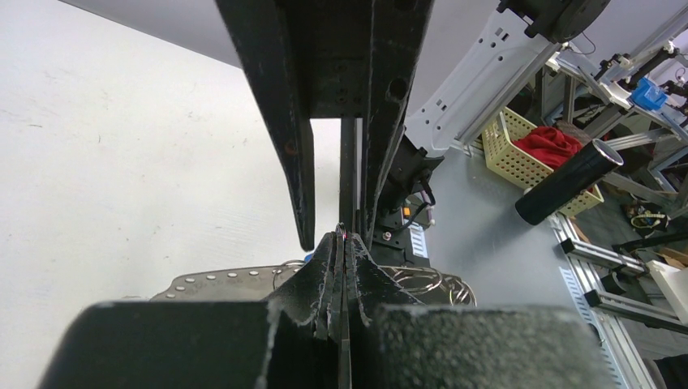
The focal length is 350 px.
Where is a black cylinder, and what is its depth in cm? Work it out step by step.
Position in the image: (595, 160)
Edges: (558, 169), (577, 195)
Span in the image = sqrt((577 - 558)^2 + (195 - 169)^2) = 32 px
Actual span: about 6.5 cm
Distance = focal length * actual span / span in the image = 350 * 6.5 / 32 = 71.1 cm
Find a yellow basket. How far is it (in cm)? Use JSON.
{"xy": [512, 162], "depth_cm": 82.6}
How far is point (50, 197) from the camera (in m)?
0.384
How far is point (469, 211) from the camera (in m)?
0.705
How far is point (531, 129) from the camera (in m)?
0.950
